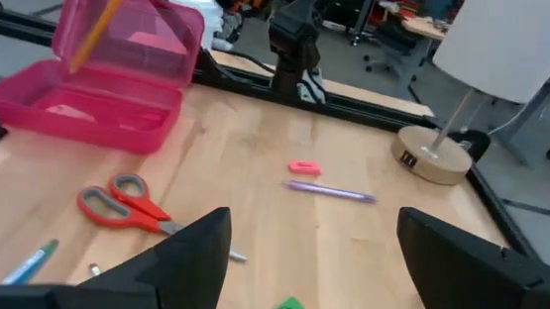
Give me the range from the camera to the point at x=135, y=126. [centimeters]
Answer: 47.8 cm.
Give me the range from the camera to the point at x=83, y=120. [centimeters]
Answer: 40.4 cm.
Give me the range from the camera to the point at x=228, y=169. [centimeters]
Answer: 44.8 cm.
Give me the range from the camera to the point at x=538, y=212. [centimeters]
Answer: 212.4 cm.
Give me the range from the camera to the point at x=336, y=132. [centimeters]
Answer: 60.2 cm.
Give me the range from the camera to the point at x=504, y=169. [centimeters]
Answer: 248.7 cm.
